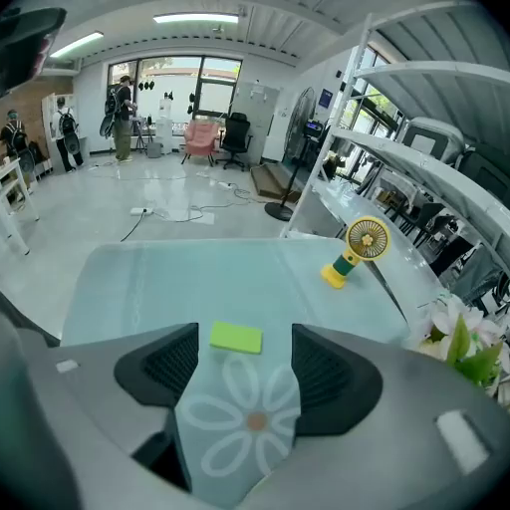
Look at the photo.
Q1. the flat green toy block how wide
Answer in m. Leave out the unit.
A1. 0.031

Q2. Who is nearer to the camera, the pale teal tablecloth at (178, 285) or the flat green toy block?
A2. flat green toy block

